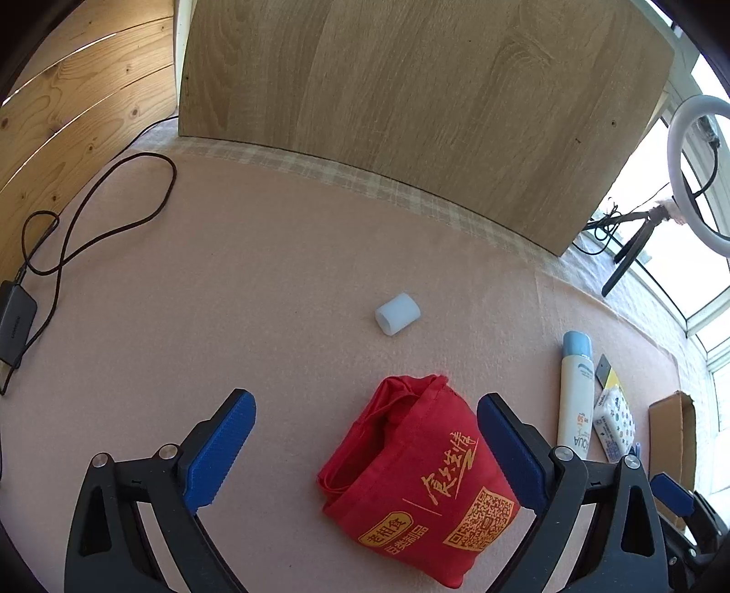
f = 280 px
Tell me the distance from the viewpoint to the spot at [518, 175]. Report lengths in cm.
25.8 centimeters
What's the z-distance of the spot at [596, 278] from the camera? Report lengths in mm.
341 millimeters
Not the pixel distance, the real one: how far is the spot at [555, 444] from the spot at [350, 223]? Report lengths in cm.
27.1 centimeters
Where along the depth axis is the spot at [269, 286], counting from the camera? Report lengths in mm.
191 millimeters
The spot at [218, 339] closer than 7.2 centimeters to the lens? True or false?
False
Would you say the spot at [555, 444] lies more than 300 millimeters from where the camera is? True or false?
False
